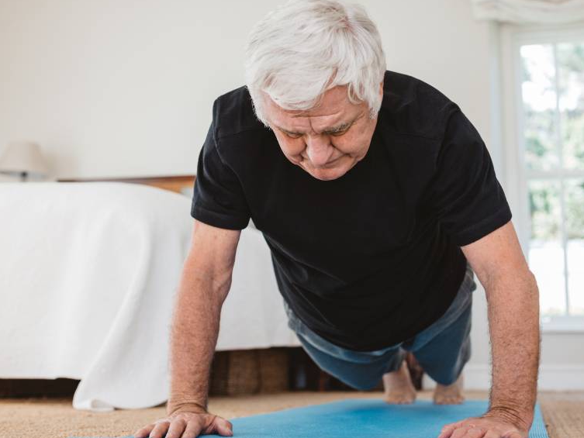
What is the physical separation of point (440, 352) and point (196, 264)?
0.76 metres

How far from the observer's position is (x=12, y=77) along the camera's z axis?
16.4ft

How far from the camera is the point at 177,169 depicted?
4538 millimetres

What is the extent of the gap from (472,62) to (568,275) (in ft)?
4.31

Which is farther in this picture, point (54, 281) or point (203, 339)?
point (54, 281)

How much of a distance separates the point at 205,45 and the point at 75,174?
119 centimetres

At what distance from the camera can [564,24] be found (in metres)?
3.99

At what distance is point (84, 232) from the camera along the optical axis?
2.11 metres

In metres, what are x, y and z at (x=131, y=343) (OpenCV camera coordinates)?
(-0.43, 0.33, 1.93)

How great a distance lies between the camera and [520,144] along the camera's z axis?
4001 mm

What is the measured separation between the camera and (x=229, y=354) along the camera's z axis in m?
2.57

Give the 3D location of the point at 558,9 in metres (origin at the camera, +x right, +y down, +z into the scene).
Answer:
(1.45, -1.14, 3.77)

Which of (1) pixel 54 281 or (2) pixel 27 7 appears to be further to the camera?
(2) pixel 27 7

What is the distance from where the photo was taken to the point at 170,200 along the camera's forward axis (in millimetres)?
2351

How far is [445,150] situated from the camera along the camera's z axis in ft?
3.63

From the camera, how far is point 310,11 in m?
1.01

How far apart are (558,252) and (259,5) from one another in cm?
241

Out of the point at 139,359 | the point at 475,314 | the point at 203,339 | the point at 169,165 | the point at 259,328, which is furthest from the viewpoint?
the point at 169,165

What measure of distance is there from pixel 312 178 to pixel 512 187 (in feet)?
9.81

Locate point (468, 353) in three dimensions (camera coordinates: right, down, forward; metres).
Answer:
(0.48, 0.37, 1.92)

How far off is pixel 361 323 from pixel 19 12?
177 inches

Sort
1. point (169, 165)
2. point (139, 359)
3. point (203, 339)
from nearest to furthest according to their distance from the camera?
point (203, 339) < point (139, 359) < point (169, 165)

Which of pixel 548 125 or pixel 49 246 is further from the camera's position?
pixel 548 125
